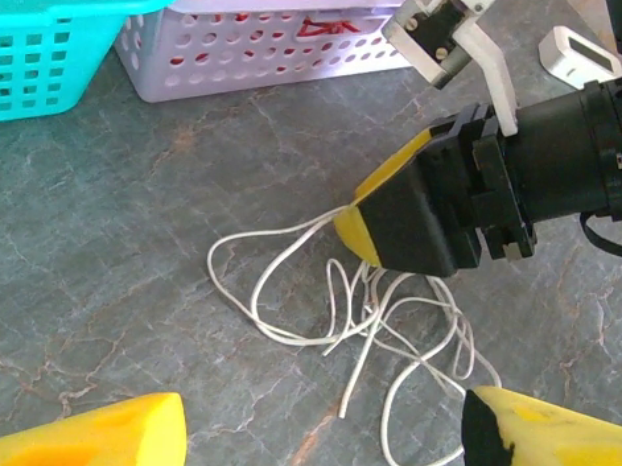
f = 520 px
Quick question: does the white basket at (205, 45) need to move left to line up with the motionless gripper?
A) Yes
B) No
B
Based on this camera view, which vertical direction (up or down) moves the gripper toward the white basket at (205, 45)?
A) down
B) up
B
